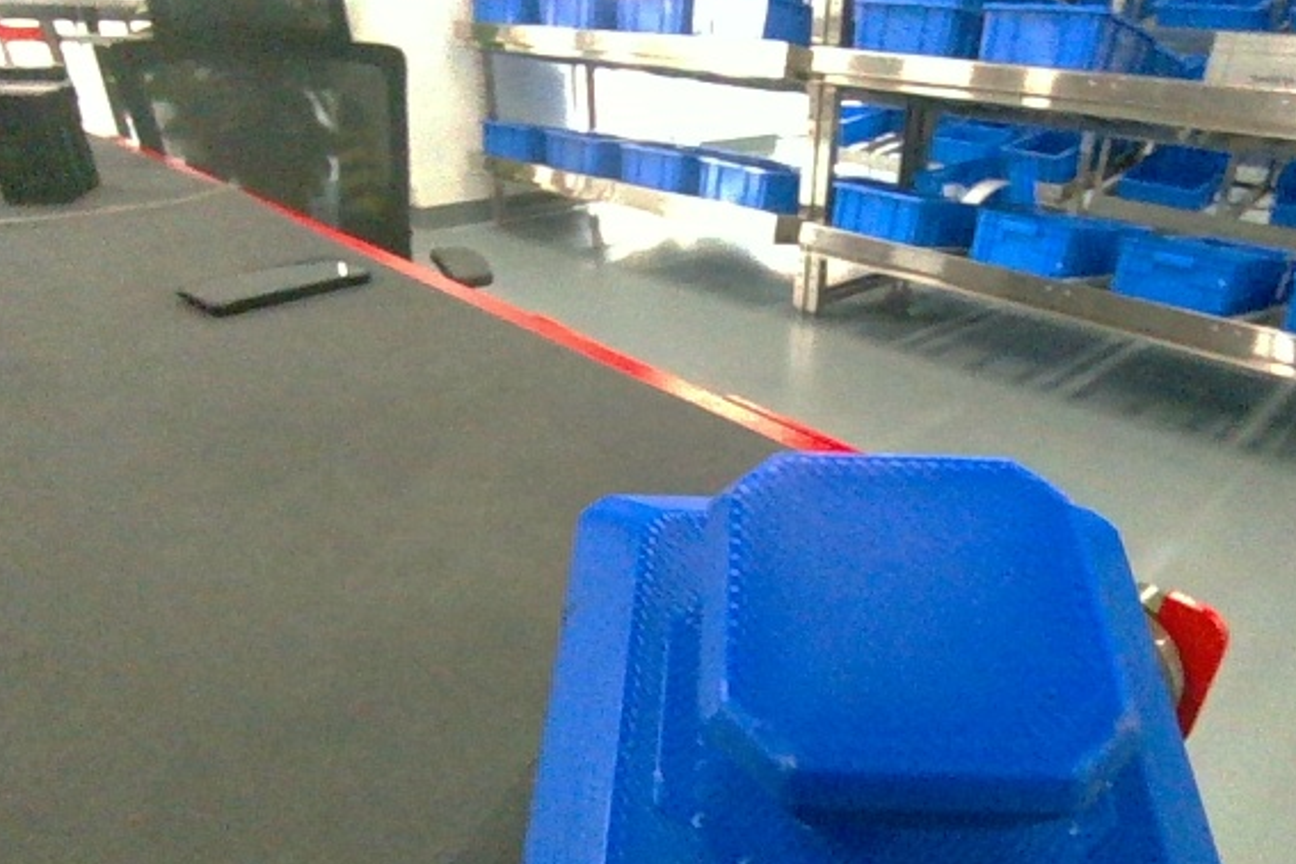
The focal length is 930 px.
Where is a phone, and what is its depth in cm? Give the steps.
Location: (275, 286)
Endpoints: (190, 303), (367, 268)
Span in pixels = √((367 - 190)² + (303 - 268)²) = 180 px
True span ≈ 17.5 cm
Depth = focal length × true span / span in pixels = 930 × 17.5 / 180 = 90.4 cm
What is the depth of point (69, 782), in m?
0.36
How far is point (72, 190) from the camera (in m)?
1.24
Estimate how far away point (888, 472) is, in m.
0.07
